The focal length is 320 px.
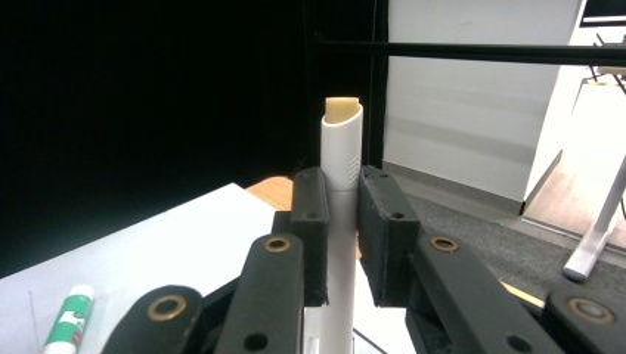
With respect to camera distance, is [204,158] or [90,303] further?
[204,158]

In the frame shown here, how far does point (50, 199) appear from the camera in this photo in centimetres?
72.0

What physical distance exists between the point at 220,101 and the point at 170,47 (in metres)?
0.213

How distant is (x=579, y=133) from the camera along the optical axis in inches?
90.37

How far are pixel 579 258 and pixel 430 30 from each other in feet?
3.597

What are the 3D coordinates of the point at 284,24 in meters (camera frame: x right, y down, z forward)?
(-0.100, -0.539, 1.131)

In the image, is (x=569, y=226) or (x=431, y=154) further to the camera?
(x=431, y=154)

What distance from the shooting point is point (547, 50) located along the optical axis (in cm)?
74.1

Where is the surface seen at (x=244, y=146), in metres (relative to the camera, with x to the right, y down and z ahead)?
(-0.240, -0.105, 1.136)

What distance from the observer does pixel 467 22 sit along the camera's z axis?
132.9 centimetres

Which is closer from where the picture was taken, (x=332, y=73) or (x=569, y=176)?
(x=332, y=73)

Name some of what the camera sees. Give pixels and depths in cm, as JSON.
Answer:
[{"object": "white pen", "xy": [340, 192], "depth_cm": 9.6}]

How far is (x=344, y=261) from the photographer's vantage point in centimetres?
10.2

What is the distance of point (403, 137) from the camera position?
70.14 inches

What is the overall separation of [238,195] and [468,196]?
1418 mm

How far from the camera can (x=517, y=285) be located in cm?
113.3

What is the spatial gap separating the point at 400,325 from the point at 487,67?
1.369m

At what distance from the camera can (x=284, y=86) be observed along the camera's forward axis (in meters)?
1.208
